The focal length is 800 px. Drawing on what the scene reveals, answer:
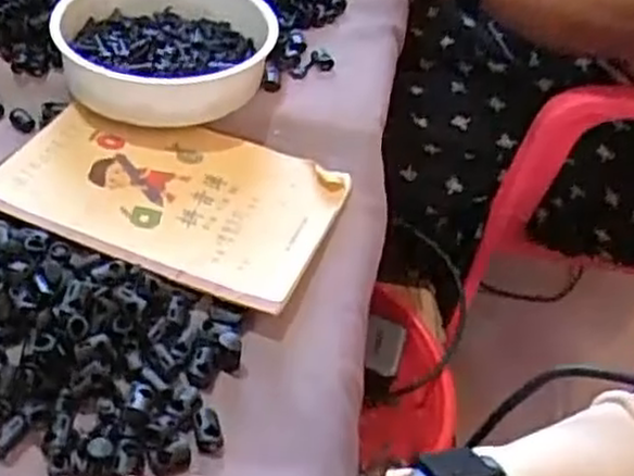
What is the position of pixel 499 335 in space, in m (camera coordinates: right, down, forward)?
(0.361, 0.195, 1.737)

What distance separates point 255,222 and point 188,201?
0.149ft

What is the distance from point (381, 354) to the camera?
683 mm

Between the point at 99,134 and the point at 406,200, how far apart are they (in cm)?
38.9

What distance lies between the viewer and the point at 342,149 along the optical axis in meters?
0.572

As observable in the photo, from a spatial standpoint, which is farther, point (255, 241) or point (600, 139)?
point (600, 139)

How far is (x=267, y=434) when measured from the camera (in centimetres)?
41.1

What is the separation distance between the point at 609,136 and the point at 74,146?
507 millimetres

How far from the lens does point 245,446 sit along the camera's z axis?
400 mm

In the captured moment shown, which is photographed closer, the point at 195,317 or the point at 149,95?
the point at 195,317

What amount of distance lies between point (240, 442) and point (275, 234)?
14.2 centimetres

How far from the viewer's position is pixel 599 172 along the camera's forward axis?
821mm

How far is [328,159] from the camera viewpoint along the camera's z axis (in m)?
0.566

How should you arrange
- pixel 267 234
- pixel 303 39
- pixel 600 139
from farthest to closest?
1. pixel 600 139
2. pixel 303 39
3. pixel 267 234

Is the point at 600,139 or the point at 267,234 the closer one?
the point at 267,234

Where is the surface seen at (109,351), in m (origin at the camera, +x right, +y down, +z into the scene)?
(-0.109, 0.060, 0.412)

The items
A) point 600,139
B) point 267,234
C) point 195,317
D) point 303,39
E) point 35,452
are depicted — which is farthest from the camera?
point 600,139

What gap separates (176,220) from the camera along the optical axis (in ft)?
1.609

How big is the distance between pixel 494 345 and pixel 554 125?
3.364ft

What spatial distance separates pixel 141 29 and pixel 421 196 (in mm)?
364

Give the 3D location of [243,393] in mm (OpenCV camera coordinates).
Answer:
(-39, 82, 423)

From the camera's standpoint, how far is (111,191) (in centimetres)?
50.3

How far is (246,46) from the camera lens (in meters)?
0.614
